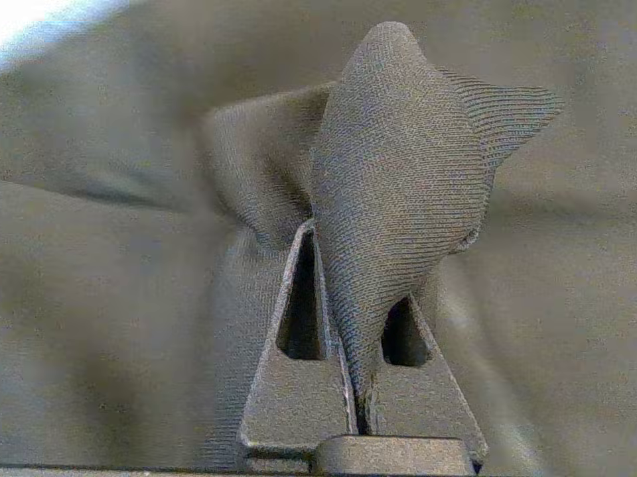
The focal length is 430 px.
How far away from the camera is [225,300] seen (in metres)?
0.20

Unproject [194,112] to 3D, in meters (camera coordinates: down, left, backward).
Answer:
(-0.070, 0.069, -0.239)

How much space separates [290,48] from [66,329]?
0.19 m

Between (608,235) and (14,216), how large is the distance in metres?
0.31

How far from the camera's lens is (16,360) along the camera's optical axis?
0.19 meters

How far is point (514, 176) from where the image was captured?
24.1 cm

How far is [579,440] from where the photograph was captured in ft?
0.69

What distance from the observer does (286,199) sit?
0.652 feet

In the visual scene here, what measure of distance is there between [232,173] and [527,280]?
0.16 metres

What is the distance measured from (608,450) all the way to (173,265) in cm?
22.9

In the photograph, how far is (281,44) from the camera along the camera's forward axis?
253mm

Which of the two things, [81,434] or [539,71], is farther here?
[539,71]

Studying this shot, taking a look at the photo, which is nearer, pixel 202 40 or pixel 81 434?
pixel 81 434

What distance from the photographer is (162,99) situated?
0.24 m

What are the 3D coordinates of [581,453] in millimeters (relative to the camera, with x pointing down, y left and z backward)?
(103, -125, -210)

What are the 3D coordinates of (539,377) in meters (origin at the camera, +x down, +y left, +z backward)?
(0.069, -0.110, -0.219)

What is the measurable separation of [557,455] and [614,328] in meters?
0.07

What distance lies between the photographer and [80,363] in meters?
0.20

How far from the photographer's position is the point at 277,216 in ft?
0.66

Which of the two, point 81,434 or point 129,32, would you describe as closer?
point 81,434

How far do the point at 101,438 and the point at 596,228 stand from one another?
272 mm
